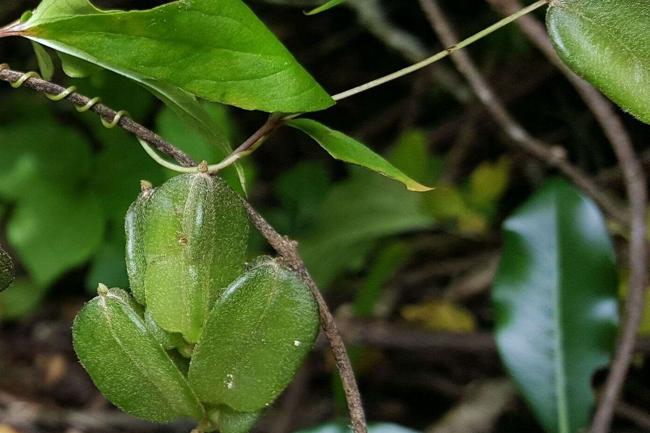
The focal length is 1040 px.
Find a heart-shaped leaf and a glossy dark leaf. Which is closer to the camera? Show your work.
Heart-shaped leaf: at (182, 47), depth: about 17.3 cm
Glossy dark leaf: at (556, 306), depth: about 28.5 cm
Compare the depths: 17.3 < 28.5
Closer to the camera: heart-shaped leaf
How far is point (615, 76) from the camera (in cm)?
16.7
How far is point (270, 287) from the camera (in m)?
0.17
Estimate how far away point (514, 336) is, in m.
0.29
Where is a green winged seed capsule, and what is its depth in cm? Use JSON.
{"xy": [191, 249], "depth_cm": 17.1}
